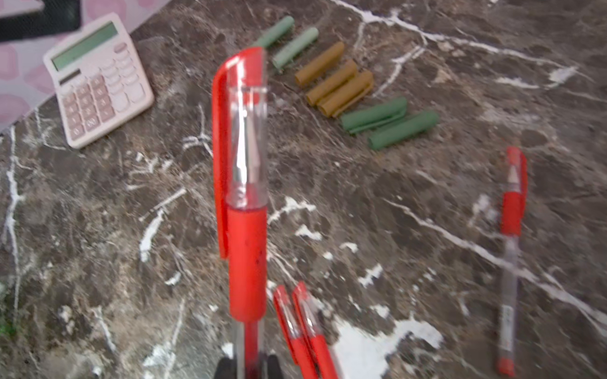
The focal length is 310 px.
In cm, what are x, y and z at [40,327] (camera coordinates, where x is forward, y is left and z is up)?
(26.8, 25.4, -12.6)

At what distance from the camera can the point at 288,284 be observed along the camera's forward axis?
263 millimetres

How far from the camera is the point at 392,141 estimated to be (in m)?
0.290

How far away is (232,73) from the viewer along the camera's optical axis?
7.2 centimetres

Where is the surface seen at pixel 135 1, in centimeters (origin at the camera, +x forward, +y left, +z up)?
(46.0, 27.7, 29.0)

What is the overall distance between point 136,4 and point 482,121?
51.2 cm

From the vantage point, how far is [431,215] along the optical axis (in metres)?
0.272

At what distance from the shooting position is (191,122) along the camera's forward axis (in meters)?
0.336

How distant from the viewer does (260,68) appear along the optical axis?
7.4 centimetres

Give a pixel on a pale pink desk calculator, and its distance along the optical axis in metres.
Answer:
(98, 78), 0.351 metres

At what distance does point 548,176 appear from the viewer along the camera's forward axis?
274 millimetres

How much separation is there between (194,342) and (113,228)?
0.140m

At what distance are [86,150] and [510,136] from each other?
431 mm

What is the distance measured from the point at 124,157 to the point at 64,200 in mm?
85

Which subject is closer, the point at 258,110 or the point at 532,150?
the point at 258,110

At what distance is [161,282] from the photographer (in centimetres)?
27.3

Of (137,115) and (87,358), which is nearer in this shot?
(87,358)

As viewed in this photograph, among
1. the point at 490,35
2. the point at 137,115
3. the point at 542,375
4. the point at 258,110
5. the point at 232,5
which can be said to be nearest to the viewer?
the point at 258,110
